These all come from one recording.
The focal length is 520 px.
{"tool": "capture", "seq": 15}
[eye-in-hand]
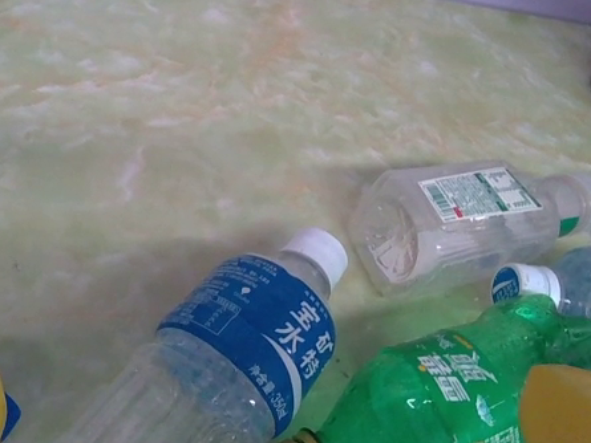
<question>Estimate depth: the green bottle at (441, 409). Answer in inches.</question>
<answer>roughly 8.1 in</answer>
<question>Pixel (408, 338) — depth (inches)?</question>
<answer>roughly 11.3 in</answer>
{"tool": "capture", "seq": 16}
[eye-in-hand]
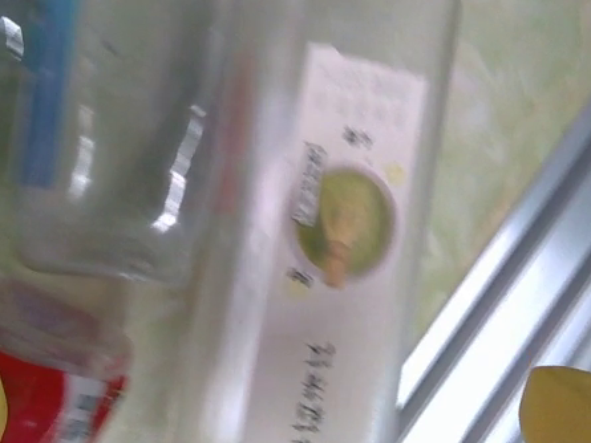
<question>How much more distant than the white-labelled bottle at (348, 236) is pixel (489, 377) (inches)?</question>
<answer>roughly 3.3 in</answer>
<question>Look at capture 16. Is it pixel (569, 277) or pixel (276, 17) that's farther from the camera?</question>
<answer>pixel (569, 277)</answer>
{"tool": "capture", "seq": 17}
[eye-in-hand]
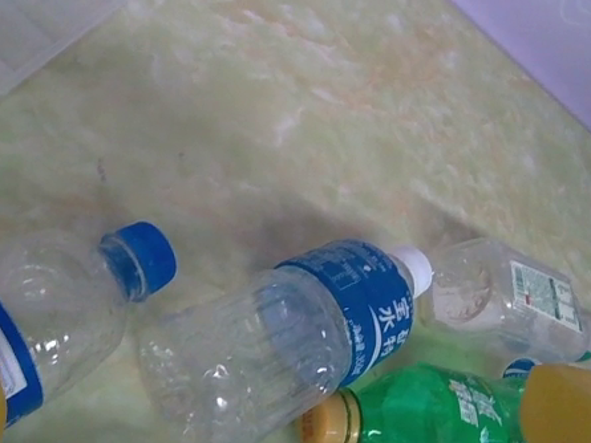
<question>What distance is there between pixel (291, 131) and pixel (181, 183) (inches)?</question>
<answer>roughly 3.5 in</answer>
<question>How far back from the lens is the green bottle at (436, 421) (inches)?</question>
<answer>roughly 10.1 in</answer>
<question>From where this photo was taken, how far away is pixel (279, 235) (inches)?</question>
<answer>roughly 11.8 in</answer>
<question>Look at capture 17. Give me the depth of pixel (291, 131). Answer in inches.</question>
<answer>roughly 12.9 in</answer>
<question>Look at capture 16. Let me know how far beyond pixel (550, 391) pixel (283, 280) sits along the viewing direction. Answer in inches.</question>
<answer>roughly 1.6 in</answer>
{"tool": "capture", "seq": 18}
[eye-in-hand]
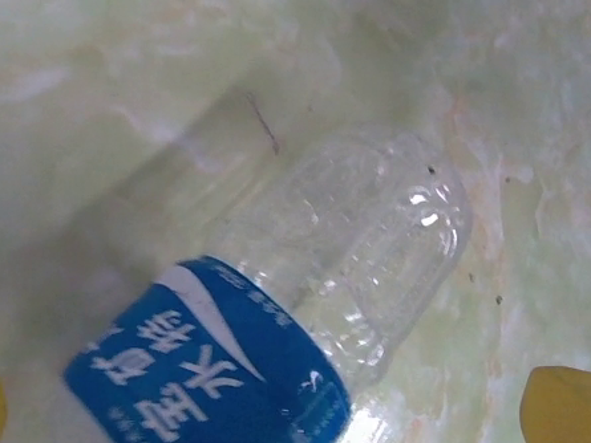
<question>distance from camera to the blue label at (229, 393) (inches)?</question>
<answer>roughly 4.4 in</answer>
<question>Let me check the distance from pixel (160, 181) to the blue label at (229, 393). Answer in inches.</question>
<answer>roughly 3.5 in</answer>
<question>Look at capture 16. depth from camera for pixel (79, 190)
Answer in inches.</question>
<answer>roughly 5.1 in</answer>
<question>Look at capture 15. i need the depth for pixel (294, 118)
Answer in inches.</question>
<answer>roughly 14.1 in</answer>
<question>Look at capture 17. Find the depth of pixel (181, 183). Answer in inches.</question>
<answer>roughly 10.6 in</answer>
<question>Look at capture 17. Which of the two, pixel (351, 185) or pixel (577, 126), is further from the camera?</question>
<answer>pixel (577, 126)</answer>
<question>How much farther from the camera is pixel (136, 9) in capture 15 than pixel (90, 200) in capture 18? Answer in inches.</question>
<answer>8.2 in</answer>
